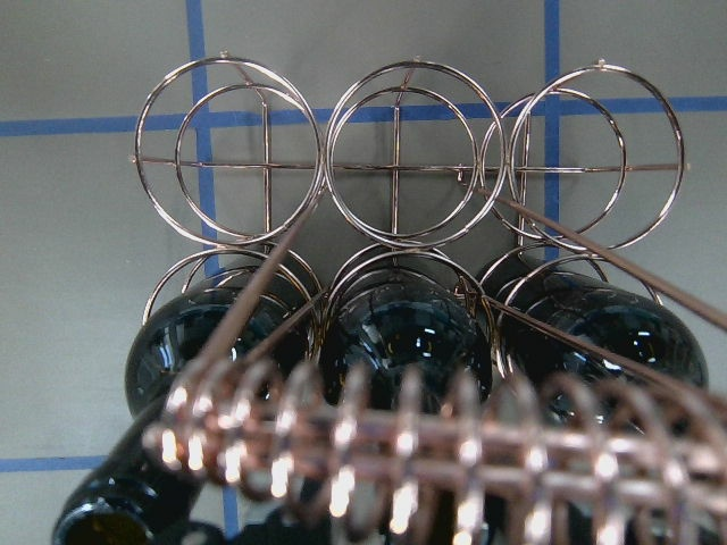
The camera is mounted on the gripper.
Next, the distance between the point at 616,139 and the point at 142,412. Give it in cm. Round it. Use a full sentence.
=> The straight-line distance between the point at 616,139 and the point at 142,412 is 34 cm.
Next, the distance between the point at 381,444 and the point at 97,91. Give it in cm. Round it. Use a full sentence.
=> The straight-line distance between the point at 381,444 and the point at 97,91 is 34 cm.
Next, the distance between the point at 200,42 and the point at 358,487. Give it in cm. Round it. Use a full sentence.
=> The straight-line distance between the point at 200,42 and the point at 358,487 is 32 cm.
